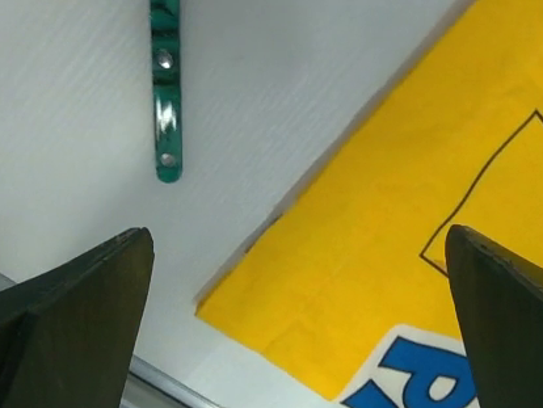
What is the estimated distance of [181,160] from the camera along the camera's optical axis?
0.795 ft

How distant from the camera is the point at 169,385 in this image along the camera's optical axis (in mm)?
299

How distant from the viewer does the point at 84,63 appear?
0.227m

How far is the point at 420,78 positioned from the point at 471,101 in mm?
28

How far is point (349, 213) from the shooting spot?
257mm

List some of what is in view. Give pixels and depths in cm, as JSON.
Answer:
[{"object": "green-handled utensil", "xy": [167, 55], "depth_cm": 21.7}, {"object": "rail", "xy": [176, 403], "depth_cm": 30.6}]

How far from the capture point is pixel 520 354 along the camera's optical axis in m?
0.099

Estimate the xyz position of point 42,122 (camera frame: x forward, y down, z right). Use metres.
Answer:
(0.238, -0.038, -0.105)

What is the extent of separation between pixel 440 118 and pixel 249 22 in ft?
0.327

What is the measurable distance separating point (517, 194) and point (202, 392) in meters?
0.204

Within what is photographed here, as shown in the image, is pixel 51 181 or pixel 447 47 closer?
pixel 447 47

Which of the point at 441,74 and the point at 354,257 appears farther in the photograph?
the point at 354,257

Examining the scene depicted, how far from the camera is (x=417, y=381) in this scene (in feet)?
0.985

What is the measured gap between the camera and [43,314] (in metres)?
0.091

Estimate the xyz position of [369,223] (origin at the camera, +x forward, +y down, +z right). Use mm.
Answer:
(259, 10, 50)

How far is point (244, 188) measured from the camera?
0.252 meters

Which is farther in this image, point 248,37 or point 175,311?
point 175,311

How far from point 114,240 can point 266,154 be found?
0.123m
